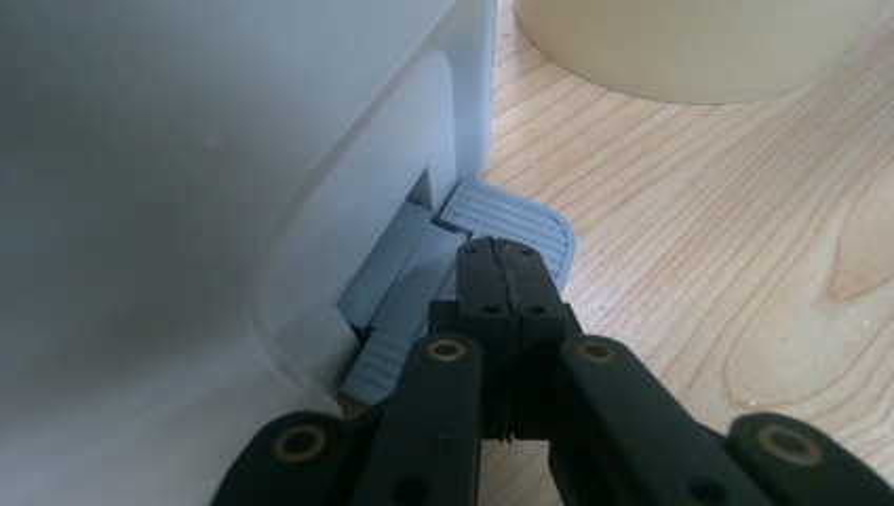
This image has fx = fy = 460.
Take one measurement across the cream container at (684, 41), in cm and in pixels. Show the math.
True size ≈ 10.1 cm
Edge pixels: (542, 52), (846, 52)
Size in the image = 846 − 542 = 304 px
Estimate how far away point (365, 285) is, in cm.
11.4
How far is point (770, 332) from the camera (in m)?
0.114
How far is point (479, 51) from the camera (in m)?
0.092
